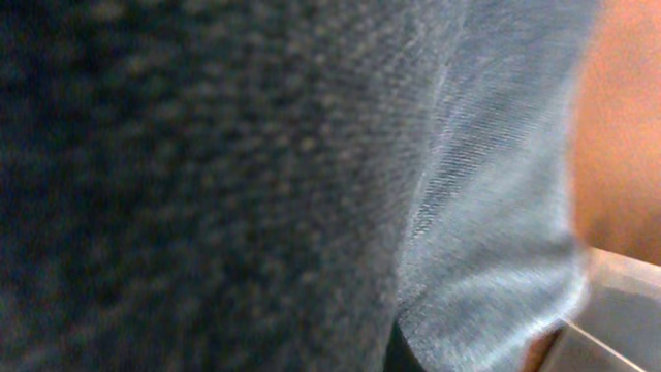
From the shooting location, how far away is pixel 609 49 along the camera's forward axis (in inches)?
8.64

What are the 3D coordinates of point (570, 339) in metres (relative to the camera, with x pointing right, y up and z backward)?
(0.202, -0.129, -0.281)

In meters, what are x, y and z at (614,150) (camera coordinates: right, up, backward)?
(0.224, 0.029, -0.263)

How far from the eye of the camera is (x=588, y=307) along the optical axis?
0.279 m

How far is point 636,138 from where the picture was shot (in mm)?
278

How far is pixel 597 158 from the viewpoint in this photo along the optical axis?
254mm

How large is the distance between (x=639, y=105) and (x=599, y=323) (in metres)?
0.178

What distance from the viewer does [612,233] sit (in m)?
0.305

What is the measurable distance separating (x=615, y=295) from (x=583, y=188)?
98 millimetres

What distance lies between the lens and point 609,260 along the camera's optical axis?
0.927 feet

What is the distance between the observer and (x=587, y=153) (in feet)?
0.797

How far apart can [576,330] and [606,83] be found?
0.657ft

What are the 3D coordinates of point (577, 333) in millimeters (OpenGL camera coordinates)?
(207, -123, -279)

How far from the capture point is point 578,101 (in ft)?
0.716

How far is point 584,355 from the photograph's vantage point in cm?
27.0

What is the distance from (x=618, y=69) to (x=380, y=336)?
0.912 feet

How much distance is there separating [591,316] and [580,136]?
15.5cm
